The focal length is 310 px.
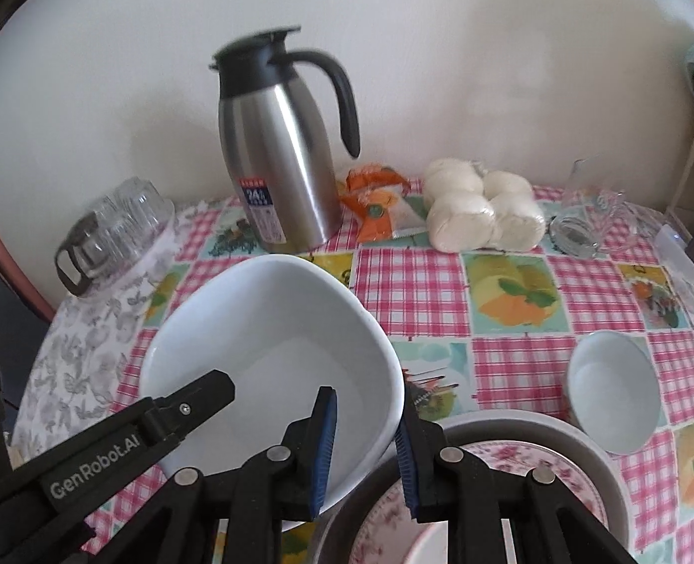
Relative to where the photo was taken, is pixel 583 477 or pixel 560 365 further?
pixel 560 365

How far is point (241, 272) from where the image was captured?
0.14 m

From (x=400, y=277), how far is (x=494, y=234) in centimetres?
12.4

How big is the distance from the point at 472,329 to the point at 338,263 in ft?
0.58

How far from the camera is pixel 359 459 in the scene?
92 mm

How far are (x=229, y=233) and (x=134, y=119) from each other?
34.3cm

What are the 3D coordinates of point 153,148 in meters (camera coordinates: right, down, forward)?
(-0.387, -0.278, 0.483)

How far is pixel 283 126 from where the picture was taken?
0.29 m

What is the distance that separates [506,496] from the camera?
56 millimetres

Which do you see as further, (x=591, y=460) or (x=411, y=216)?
(x=411, y=216)

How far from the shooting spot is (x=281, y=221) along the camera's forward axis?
358 mm

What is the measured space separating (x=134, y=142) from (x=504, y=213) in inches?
26.15

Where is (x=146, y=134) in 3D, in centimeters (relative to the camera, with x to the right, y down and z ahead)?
(-39.5, -30.2, 46.0)

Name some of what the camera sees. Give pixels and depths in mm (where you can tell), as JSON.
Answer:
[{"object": "small white bowl", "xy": [611, 392], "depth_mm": 188}, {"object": "steel jug", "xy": [280, 162], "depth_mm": 310}, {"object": "table", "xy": [499, 307], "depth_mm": 297}, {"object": "grey metal basin", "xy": [599, 457], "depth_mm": 132}, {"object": "big white bowl", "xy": [275, 342], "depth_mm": 169}, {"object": "flowered plate", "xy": [545, 462]}]

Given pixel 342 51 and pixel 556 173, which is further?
pixel 556 173

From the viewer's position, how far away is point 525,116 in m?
0.40

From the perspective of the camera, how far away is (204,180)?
1.766ft

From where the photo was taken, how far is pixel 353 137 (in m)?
0.29
